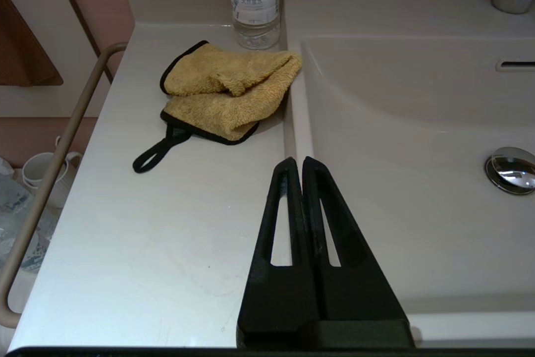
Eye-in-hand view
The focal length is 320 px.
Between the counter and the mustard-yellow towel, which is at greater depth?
mustard-yellow towel
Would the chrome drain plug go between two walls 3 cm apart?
no
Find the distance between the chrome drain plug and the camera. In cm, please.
40.0
